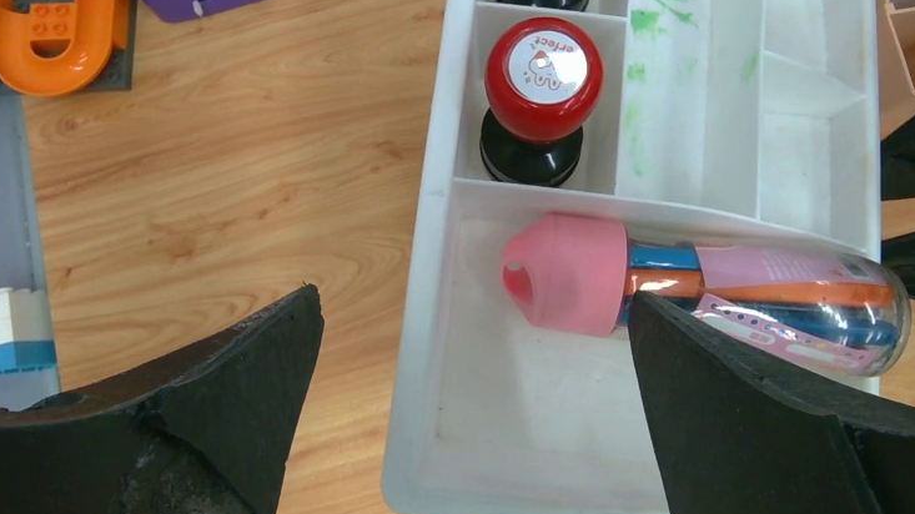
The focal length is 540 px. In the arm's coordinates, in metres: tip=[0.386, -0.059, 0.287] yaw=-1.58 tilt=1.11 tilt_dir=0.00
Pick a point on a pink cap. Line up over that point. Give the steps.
Pink cap: at (567, 255)
Going straight down, the gripper lands at: (477, 317)
Offset right in the image ≈ 0.030 m
Offset up in the image ≈ 0.018 m
Image right, in the arm's axes = (cos(yaw), sin(yaw)) = (cos(-1.58), sin(-1.58)) = (-0.009, -1.000)
Image up, in the arm's axes = (-sin(yaw), cos(yaw)) = (1.000, -0.009)
Move = offset right × image right + offset up × image up = 0.030 × (-0.009, -1.000) + 0.018 × (1.000, -0.009) = (0.018, -0.030) m
Target = tip + move = (0.386, -0.059) + (0.018, -0.030) = (0.404, -0.089) m
Length of the move = √(0.018² + (-0.030)²) = 0.035 m
Already lined up (within 0.02 m)? 0.035 ≥ 0.02, so no
